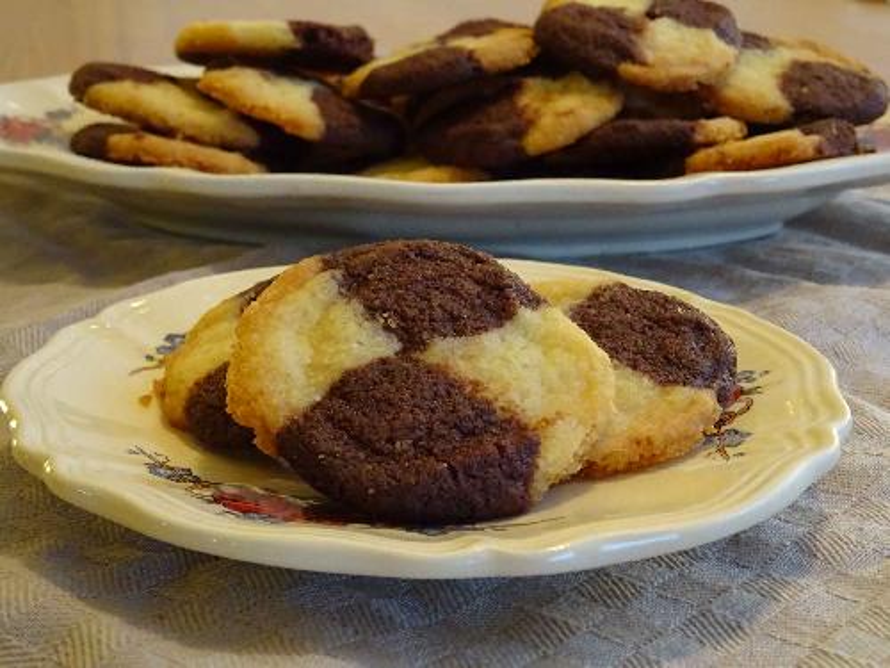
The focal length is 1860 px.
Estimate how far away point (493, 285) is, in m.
0.356
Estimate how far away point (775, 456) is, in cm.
34.1
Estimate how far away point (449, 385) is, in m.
0.340
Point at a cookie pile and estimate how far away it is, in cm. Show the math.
Location: (447, 380)
Endpoints: (164, 374), (730, 385)
Size in the image = √((730 − 164)² + (385 − 374)²) = 566 px
Real size ≈ 10.5 cm
Depth = focal length × real size / size in the image = 1860 × 10.5 / 566 = 34.5 cm
